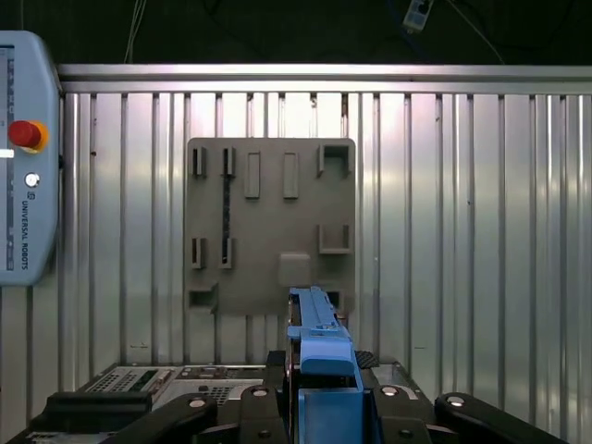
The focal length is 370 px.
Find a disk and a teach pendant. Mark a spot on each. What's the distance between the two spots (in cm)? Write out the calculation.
Disk: at (314, 338), depth ≈ 13.8 cm
Teach pendant: at (23, 157), depth ≈ 42.0 cm
Gap in the image plane ≈ 34.4 cm
Depth gap = 42.0 - 13.8 = 28.2 cm
Total distance = √(gap in the image plane² + depth gap²) = √(34.4² + 28.2²) = 44.5 cm
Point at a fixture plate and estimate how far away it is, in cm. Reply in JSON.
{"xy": [270, 223], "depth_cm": 44.9}
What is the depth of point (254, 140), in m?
0.451
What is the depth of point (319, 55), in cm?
129.1
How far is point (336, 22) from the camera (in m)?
1.290
